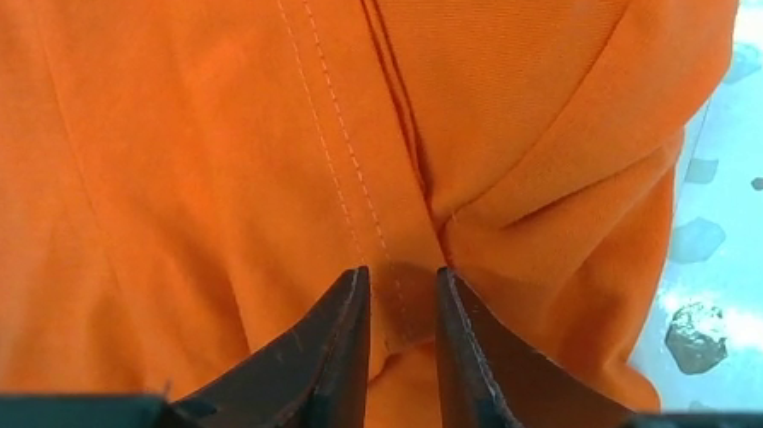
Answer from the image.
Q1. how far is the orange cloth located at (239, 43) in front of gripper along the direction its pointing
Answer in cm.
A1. 4.9 centimeters ahead.

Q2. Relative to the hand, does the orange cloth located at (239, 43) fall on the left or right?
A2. Looks like left.

